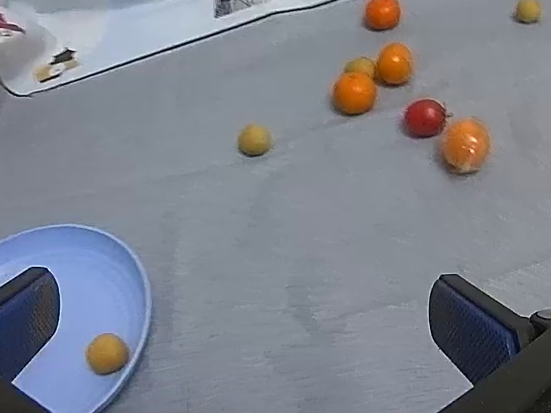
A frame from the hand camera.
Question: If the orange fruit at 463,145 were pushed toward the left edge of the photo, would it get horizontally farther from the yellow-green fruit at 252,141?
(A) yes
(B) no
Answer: (B) no

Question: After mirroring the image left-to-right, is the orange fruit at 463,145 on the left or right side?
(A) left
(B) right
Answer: (A) left

